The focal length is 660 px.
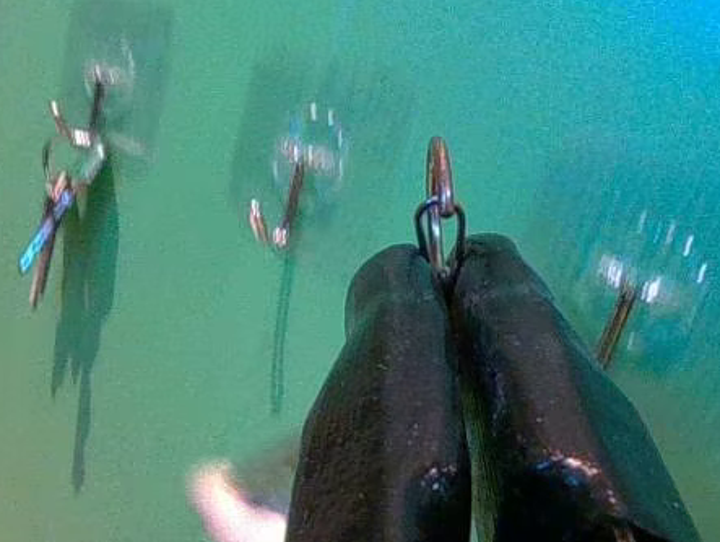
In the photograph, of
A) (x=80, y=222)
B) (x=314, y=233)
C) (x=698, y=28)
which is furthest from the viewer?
(x=80, y=222)

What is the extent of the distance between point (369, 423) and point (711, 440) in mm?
103

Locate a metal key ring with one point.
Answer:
(439,201)

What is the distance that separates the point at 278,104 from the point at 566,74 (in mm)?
84

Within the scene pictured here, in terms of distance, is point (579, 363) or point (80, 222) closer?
point (579, 363)

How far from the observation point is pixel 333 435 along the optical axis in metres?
0.07

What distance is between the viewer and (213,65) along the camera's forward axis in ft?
0.67

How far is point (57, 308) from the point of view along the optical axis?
26.7cm

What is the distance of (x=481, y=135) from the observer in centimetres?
15.7

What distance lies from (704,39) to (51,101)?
0.22 meters

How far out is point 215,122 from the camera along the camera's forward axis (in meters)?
0.21

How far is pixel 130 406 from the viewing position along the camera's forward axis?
248 millimetres

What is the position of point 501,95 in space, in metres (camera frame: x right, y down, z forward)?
(0.033, -0.041, 0.153)

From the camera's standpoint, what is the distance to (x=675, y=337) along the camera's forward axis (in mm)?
137

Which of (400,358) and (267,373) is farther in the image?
(267,373)

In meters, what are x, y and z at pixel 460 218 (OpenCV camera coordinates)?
(0.018, -0.009, 0.117)

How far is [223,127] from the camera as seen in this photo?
0.673 ft
